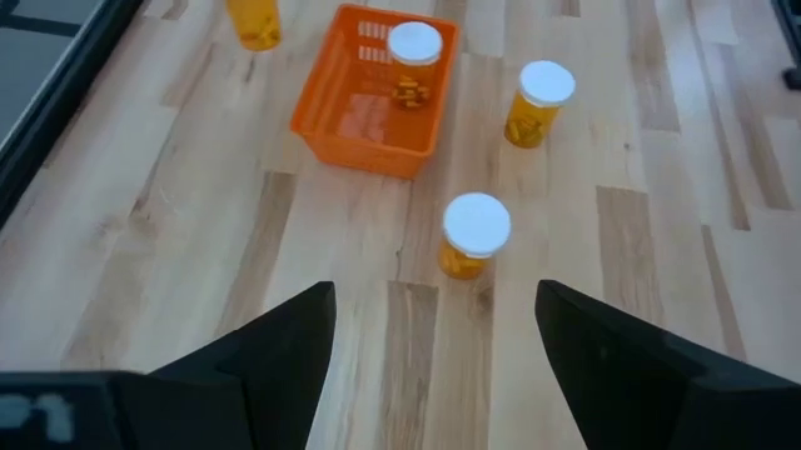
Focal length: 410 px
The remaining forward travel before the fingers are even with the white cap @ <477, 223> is 159 mm.
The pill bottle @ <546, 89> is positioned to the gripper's right.
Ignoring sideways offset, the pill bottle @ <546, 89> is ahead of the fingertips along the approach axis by 247 mm.
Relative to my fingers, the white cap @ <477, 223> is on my right.
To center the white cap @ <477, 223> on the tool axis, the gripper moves 38 mm right and 33 mm down.
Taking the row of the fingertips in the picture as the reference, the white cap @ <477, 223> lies above it.
